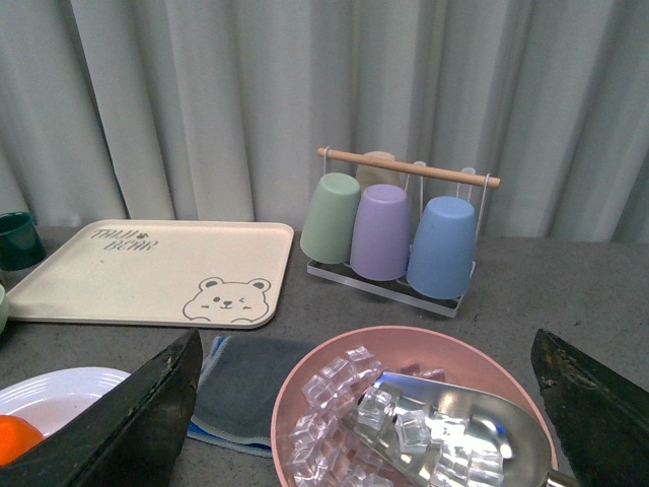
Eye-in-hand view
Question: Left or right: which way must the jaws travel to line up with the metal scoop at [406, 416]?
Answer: right

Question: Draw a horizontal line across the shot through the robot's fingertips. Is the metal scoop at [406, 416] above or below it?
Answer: below

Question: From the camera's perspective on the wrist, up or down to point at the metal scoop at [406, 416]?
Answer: down

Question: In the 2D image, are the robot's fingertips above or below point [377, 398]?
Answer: above

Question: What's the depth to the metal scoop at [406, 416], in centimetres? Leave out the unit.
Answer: 31.3

